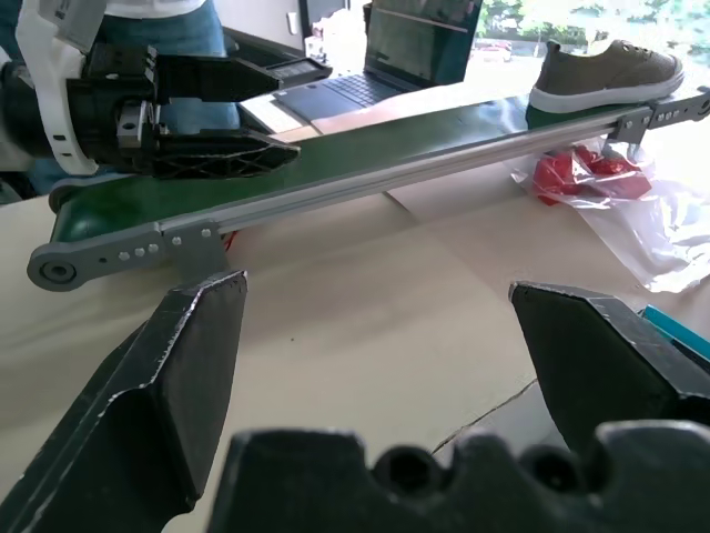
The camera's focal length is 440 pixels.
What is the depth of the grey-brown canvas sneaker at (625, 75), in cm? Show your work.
Real span ≈ 13.9 cm
Opposite edges: (539, 77), (682, 75)
Span in the image = sqrt((682 - 539)^2 + (77 - 75)^2) = 143 px
Distance = focal length * real span / span in the image = 440 * 13.9 / 143 = 42.8 cm
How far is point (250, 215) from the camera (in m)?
0.335
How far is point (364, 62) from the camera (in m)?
0.958
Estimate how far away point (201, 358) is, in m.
0.071
